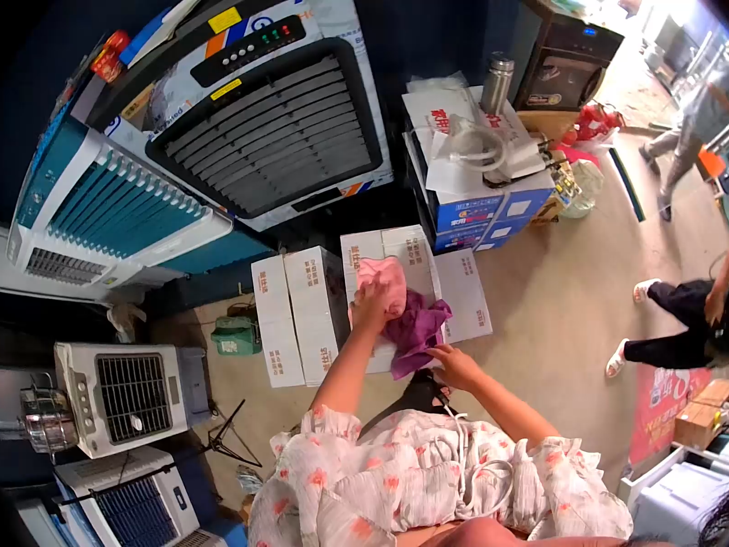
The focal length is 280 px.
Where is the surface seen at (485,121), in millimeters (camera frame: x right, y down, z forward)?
(377, -492, 743)

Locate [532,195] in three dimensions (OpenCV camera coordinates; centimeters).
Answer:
(48.6, -23.6, 69.2)

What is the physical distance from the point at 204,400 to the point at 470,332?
154.2 centimetres

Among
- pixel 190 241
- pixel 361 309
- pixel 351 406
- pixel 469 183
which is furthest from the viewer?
pixel 190 241

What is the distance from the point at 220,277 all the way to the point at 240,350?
0.45 meters

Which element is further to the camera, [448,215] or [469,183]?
[448,215]

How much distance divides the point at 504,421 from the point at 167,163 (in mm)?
914

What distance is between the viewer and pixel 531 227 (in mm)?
1275

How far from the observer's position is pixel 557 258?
120.7cm

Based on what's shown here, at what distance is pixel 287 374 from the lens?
2.278 ft

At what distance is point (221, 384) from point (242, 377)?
0.14 meters

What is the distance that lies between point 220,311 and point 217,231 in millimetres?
754

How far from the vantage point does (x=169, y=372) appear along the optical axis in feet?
3.71

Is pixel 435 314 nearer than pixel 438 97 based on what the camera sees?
Yes

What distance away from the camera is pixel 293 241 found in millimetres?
1442

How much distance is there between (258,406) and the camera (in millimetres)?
1493

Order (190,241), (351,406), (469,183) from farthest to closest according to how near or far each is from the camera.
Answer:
(190,241) > (469,183) > (351,406)

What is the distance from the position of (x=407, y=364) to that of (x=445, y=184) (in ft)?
1.51

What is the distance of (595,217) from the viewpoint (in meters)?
1.18

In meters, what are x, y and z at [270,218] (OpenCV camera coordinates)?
(-0.356, -0.209, 1.015)

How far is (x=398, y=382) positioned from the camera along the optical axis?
1121 mm

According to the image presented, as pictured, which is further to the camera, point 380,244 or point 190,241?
point 190,241

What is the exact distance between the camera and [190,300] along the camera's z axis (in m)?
1.64
